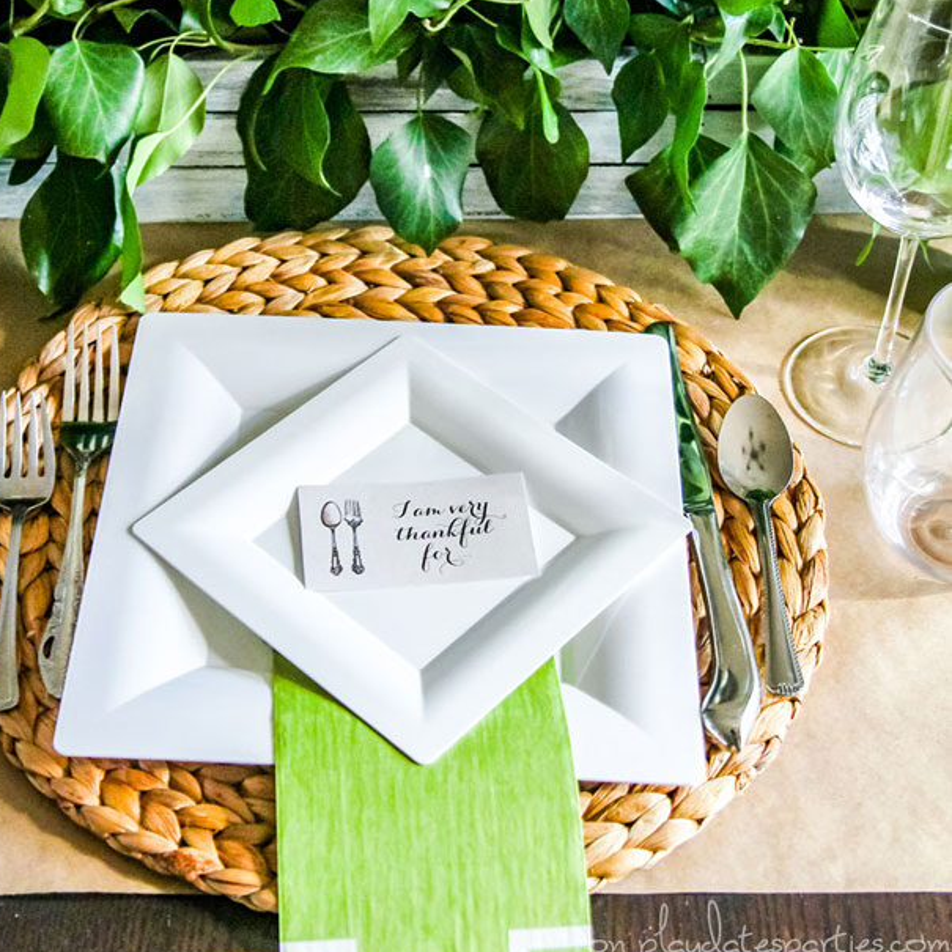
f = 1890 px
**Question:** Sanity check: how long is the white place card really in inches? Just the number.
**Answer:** 3.7

